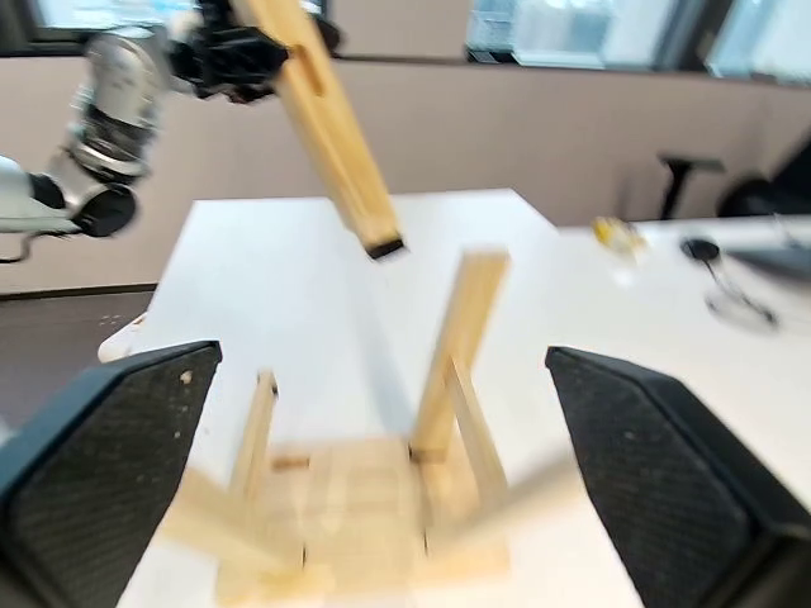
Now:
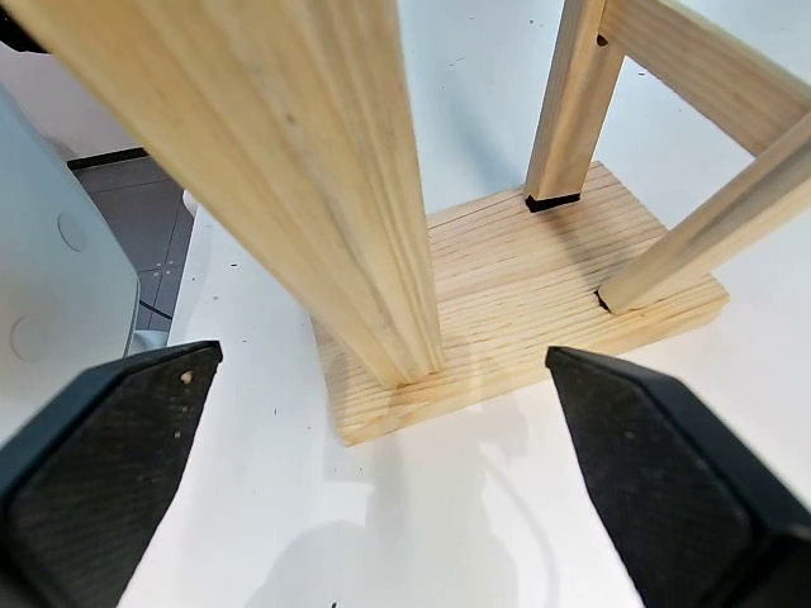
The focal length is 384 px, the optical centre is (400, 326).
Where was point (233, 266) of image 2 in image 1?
hidden
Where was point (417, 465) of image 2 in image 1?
out of view
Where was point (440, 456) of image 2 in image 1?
out of view
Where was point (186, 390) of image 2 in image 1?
on the gripper
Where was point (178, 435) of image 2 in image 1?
on the gripper
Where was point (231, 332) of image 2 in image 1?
hidden
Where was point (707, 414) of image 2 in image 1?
on the gripper
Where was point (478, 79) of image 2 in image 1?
[344, 322]
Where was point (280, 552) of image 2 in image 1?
out of view
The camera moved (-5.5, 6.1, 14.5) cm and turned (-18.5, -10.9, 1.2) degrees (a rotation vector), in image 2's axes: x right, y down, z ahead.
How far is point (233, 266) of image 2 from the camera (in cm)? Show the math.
Match in image 1: hidden, so can't triangulate
Depth by eye ≈ 30.3 cm
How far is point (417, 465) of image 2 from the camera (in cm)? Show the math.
Match in image 1: out of view, so can't triangulate
Depth by eye ≈ 21.4 cm
